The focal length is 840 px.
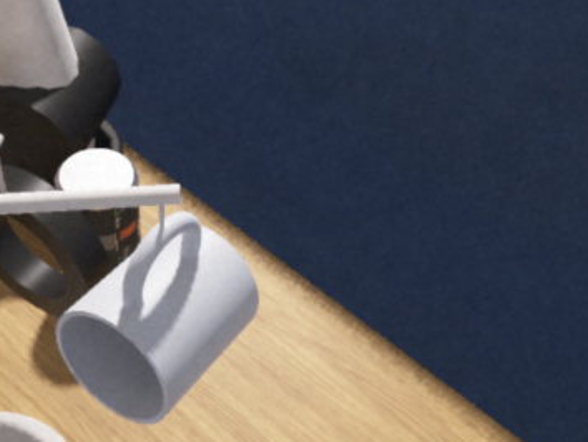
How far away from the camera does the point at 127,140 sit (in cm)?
119.0

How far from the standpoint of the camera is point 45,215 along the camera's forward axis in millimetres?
504

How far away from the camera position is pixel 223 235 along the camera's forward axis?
31.16 inches

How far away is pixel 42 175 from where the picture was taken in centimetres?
74.0

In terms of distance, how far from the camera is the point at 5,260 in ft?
1.893

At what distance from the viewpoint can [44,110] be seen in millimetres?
684

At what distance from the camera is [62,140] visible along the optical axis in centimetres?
69.9

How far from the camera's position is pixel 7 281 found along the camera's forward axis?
58.6 cm
